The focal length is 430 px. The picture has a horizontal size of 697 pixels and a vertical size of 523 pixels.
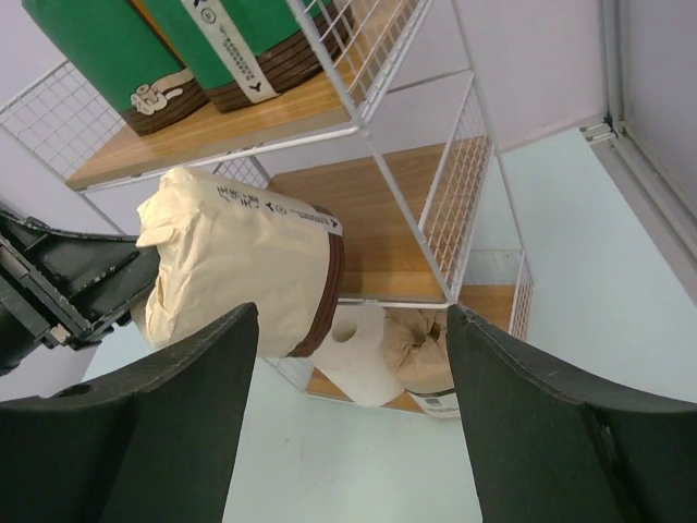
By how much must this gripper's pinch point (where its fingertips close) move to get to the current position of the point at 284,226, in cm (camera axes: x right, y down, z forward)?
(-4.2, -4.1, 11.8)

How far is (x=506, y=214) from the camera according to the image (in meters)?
0.669

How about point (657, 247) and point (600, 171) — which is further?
point (600, 171)

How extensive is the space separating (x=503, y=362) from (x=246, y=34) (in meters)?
0.217

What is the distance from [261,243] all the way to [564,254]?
472mm

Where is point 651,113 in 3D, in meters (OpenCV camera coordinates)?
(0.448, -0.226, 0.632)

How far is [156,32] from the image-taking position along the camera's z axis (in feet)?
0.938

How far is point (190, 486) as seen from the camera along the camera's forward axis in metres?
0.090

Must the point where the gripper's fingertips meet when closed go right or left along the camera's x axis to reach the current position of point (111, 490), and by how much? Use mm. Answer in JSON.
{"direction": "left", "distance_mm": 36}

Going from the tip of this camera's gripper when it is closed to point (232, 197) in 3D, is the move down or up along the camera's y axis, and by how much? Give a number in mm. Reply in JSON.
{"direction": "up", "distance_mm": 56}

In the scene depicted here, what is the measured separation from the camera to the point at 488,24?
0.647 metres

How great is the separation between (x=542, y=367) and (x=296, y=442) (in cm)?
55.5

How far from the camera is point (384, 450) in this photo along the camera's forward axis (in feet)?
1.703

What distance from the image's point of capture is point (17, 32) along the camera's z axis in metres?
0.674

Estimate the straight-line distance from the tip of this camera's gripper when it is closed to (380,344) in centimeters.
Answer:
34.1

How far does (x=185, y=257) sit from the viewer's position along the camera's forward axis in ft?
0.746

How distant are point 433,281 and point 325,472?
346 millimetres

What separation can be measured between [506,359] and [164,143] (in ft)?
0.932

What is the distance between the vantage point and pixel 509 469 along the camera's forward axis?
8.9 cm

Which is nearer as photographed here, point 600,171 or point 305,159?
point 600,171

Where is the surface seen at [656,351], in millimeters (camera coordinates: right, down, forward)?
(325, 93, 452)

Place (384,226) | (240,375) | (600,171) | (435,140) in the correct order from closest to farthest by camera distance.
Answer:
(240,375) → (384,226) → (600,171) → (435,140)

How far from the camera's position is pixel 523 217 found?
65.1 centimetres

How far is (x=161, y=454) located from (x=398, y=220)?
32.5cm

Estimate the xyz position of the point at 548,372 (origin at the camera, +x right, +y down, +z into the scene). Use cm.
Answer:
(4.0, 2.2, 8.6)

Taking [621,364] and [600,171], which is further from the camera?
[600,171]

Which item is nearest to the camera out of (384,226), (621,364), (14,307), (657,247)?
(14,307)
